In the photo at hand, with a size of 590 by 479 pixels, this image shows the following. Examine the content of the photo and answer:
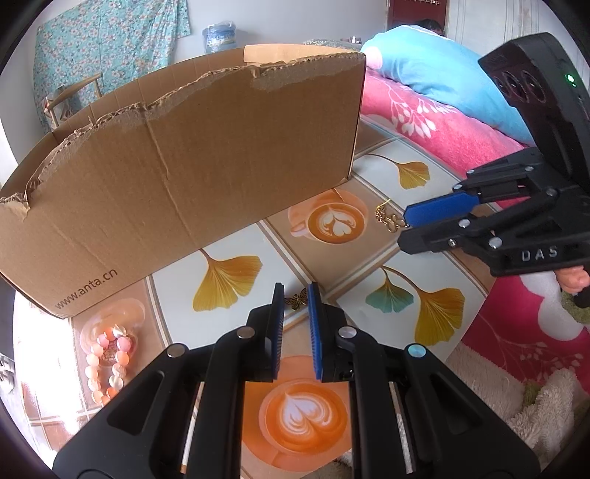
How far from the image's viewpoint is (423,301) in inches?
4.85

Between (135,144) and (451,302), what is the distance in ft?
0.664

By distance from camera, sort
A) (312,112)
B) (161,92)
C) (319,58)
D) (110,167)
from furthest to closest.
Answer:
1. (161,92)
2. (312,112)
3. (319,58)
4. (110,167)

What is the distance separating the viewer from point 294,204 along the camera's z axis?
17.9 cm

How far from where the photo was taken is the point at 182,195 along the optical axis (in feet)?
0.380

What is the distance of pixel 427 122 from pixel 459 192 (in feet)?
0.706

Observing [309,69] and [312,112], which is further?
[312,112]

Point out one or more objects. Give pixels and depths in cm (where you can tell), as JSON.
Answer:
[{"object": "patterned floor mat", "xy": [236, 239], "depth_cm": 15.8}, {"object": "blue pillow", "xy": [435, 77], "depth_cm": 28.4}, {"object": "fluffy rug", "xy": [534, 398]}, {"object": "torn cardboard box", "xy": [184, 165], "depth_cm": 10.4}, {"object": "small bronze butterfly charm", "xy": [298, 299], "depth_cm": 13.0}]

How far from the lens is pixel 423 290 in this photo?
0.128 metres

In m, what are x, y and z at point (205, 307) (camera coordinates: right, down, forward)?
(-0.056, 0.044, 0.126)

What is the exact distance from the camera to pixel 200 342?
0.366 feet

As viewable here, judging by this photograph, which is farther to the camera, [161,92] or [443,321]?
[161,92]

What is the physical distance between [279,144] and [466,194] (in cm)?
13.1

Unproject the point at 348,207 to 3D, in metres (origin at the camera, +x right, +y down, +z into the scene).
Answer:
(0.041, -0.021, 0.177)

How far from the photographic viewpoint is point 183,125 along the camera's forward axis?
0.290 feet

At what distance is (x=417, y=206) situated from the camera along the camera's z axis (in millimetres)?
150

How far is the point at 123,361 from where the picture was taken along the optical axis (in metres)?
0.094

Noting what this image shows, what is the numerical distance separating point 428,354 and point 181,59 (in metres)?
2.012
